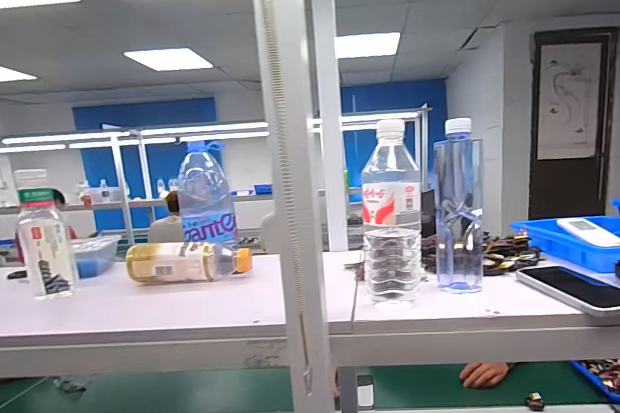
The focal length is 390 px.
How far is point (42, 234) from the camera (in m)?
0.60
